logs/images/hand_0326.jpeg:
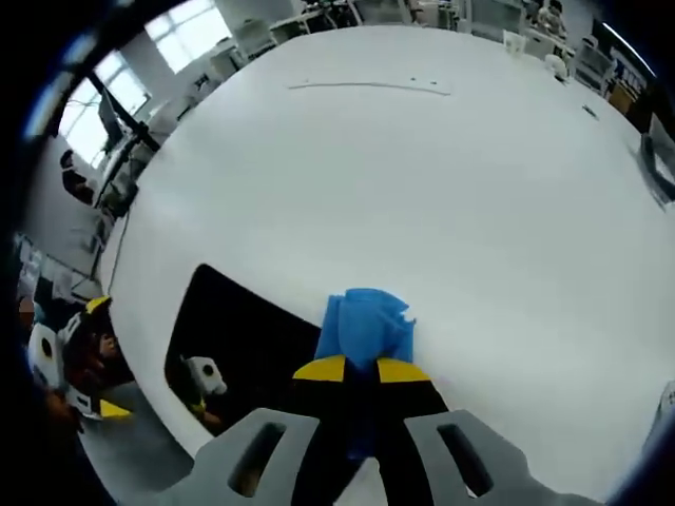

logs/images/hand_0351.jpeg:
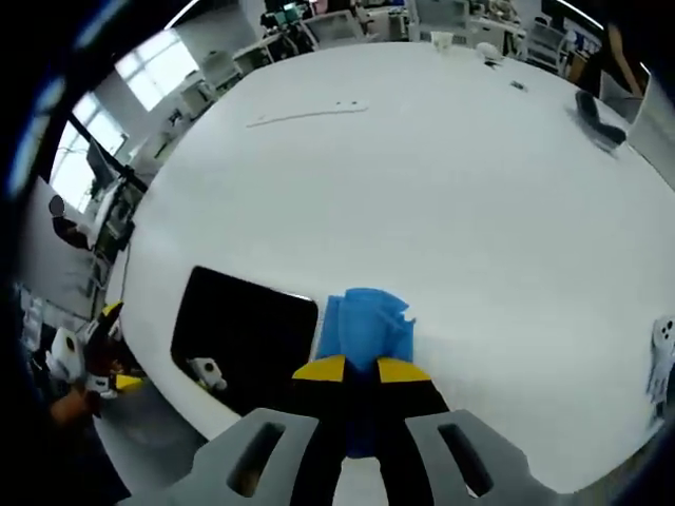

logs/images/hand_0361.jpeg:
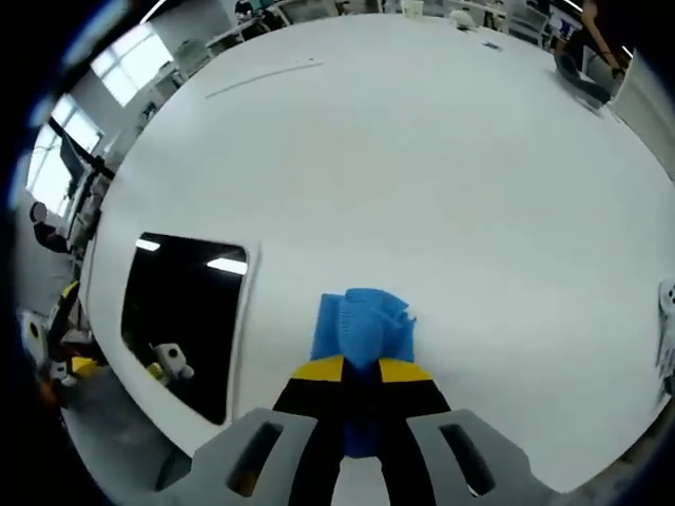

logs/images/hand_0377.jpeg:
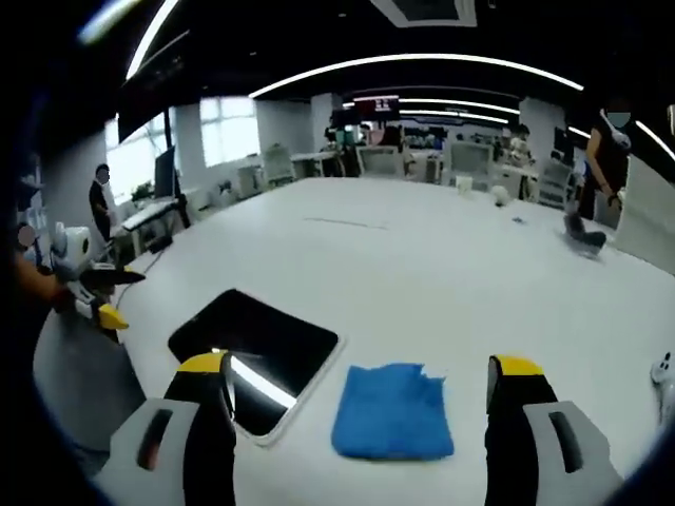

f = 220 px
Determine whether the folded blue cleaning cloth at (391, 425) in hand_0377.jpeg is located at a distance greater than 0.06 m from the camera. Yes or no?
yes
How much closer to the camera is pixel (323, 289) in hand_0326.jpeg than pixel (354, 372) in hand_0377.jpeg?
0.029 m
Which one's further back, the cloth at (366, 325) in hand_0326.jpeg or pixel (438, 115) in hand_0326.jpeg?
pixel (438, 115) in hand_0326.jpeg
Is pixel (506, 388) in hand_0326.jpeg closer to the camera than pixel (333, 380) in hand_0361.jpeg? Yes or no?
no
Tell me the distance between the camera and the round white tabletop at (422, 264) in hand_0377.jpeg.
around 0.390 m
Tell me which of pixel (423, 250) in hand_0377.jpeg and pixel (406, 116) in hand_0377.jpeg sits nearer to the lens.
pixel (423, 250) in hand_0377.jpeg
